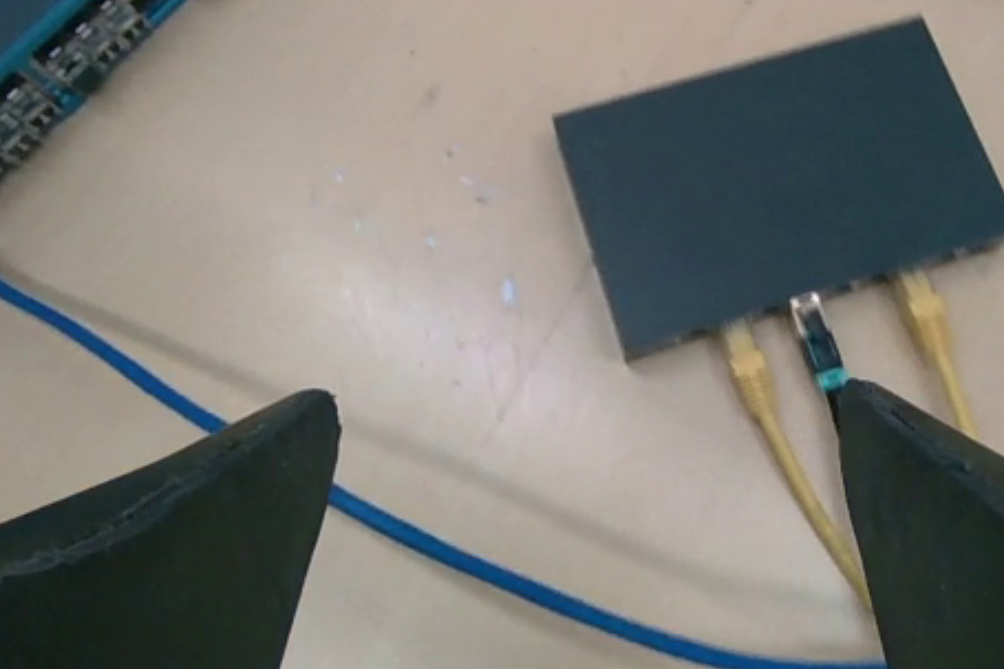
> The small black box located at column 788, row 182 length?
6.1 inches
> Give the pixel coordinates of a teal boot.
column 815, row 338
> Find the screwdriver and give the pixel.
Not in frame
